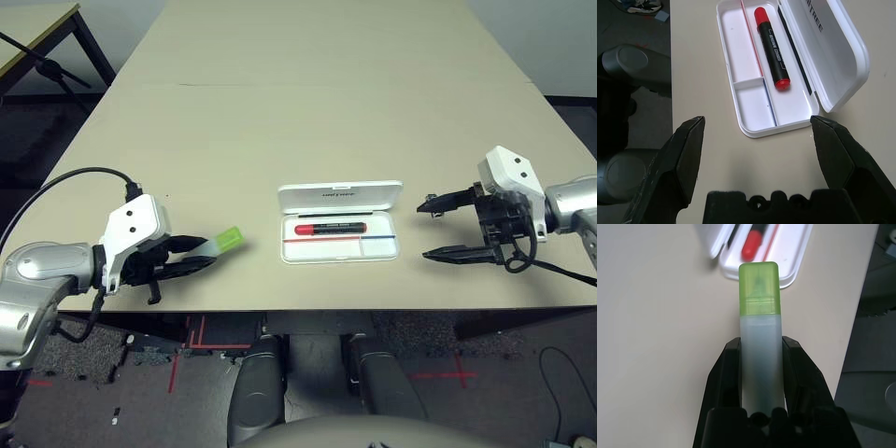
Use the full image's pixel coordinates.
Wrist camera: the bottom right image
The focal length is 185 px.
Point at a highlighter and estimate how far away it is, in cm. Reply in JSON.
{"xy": [759, 336], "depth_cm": 10.4}
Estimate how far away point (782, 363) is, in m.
0.104
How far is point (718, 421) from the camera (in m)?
0.062
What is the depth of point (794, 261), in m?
0.214
